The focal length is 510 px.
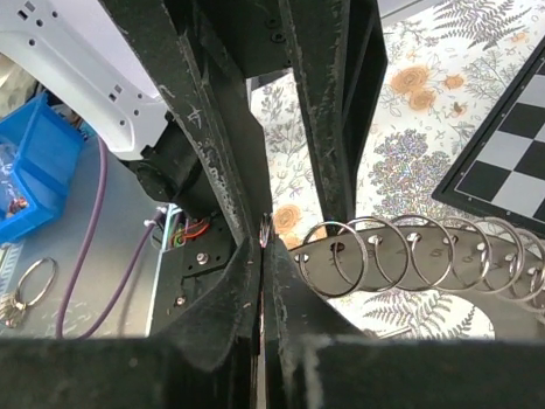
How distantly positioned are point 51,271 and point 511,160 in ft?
2.14

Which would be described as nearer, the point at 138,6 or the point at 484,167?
the point at 138,6

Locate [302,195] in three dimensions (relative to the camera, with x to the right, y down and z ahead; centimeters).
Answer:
(3.4, -1.0, 58.0)

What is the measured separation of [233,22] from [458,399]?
0.15 m

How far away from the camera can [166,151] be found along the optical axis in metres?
0.54

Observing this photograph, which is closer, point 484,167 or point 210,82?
point 210,82

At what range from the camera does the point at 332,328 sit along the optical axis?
0.08 metres

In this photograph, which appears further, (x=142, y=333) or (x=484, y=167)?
(x=142, y=333)

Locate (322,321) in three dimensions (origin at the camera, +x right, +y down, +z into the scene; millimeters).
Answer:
(8, 19, 85)

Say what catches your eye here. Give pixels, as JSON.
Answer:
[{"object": "grey-silver coiled-wire keyring", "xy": [514, 254]}]

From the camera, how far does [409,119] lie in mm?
558

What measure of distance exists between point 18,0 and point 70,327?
428 mm

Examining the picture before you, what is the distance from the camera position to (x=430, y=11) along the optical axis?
63.8 centimetres

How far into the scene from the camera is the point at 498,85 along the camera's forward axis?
0.52 metres

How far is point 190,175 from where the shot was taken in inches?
22.65

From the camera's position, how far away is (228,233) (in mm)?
598

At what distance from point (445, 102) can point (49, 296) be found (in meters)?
0.60

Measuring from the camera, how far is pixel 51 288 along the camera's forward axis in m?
0.74
